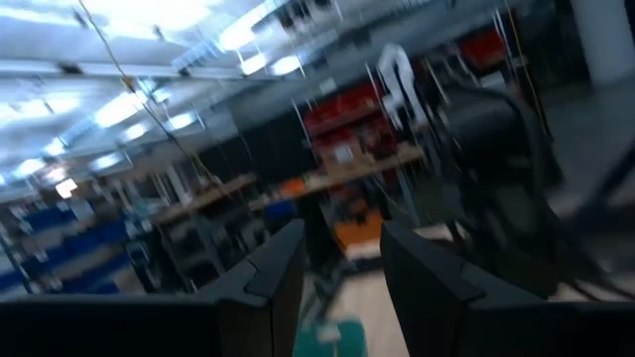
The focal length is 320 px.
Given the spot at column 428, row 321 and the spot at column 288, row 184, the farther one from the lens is the spot at column 288, row 184.
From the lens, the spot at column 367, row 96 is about 416 cm away.
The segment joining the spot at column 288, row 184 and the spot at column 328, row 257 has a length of 92 cm.
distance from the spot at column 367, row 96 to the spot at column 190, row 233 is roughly 281 cm
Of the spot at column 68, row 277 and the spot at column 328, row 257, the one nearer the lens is the spot at column 328, row 257.
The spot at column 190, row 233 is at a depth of 387 cm.
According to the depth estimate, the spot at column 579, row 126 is 365 cm from the camera.
